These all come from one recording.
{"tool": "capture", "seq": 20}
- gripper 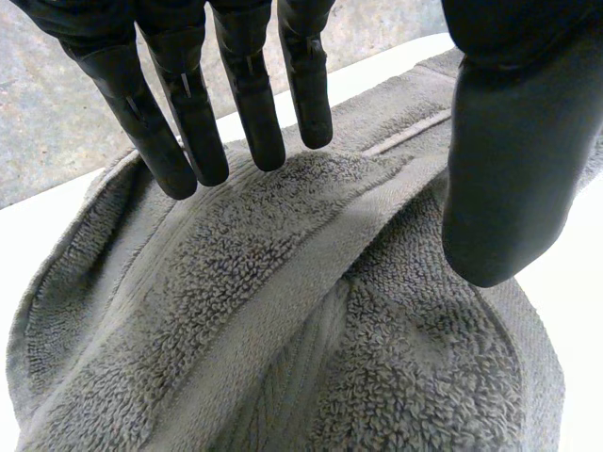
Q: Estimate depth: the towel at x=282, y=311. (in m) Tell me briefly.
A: I'd estimate 0.104 meters.
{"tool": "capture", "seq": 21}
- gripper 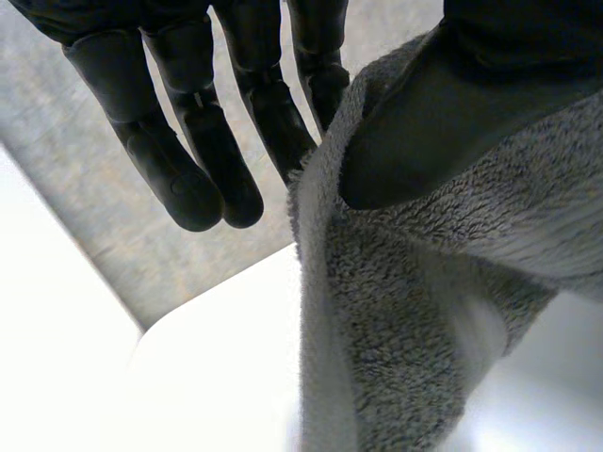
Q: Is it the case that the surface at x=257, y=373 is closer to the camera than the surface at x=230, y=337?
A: yes
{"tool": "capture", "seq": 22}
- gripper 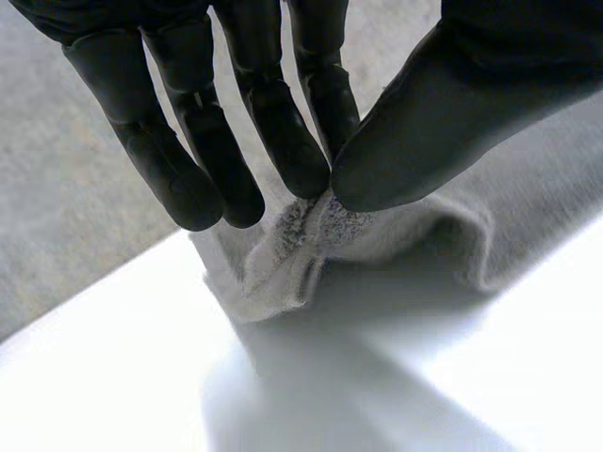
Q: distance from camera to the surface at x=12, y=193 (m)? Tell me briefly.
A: Looks like 0.512 meters.
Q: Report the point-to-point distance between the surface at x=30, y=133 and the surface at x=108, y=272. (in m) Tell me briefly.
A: About 0.227 meters apart.
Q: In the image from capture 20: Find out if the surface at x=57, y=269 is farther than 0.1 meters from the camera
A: yes
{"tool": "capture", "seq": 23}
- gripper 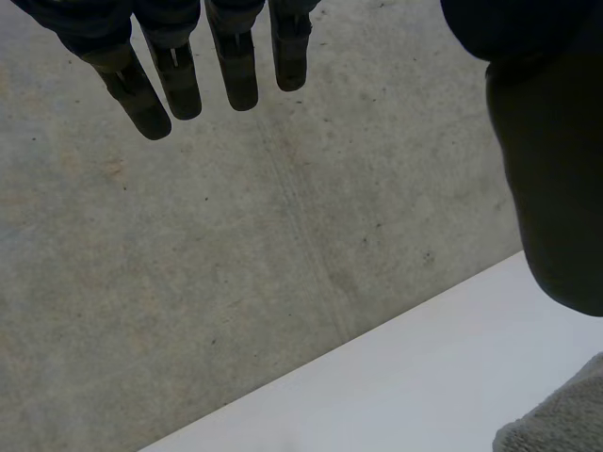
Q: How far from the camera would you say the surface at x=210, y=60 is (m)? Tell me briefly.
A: Looks like 0.614 meters.
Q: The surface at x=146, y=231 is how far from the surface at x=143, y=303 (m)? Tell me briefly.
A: Estimated: 0.111 meters.
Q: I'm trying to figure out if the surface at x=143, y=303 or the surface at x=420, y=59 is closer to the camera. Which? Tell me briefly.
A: The surface at x=143, y=303, by the look of it.
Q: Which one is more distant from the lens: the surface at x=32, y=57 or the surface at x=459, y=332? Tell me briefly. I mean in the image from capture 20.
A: It would be the surface at x=32, y=57.
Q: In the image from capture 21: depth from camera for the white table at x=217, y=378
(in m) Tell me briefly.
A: Its depth is about 0.384 meters.
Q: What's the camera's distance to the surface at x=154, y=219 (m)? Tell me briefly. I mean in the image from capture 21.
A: Depth: 0.566 meters.
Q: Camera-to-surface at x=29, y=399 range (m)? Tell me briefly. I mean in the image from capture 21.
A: About 0.355 meters.
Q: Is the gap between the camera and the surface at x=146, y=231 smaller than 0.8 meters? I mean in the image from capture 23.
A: yes
